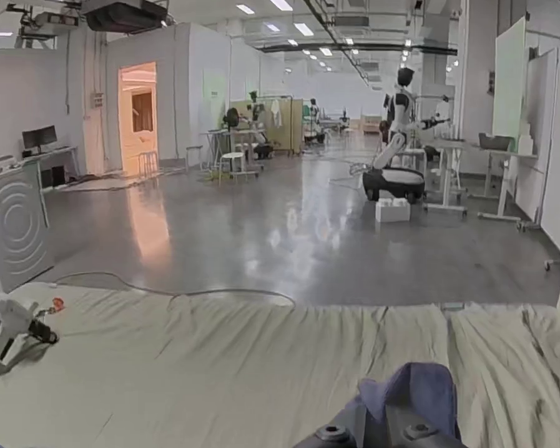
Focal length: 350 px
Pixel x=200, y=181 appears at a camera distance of 5.77 metres.
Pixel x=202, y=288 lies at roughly 2.25 metres from the camera.
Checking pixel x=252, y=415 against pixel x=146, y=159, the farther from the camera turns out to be pixel x=146, y=159.
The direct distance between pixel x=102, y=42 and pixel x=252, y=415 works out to 8.36 metres.
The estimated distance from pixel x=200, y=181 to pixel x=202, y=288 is 3.77 metres.
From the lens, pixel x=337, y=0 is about 6.60 metres away.
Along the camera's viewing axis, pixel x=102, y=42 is 6.66 metres out.
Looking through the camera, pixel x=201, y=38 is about 6.57 metres away.
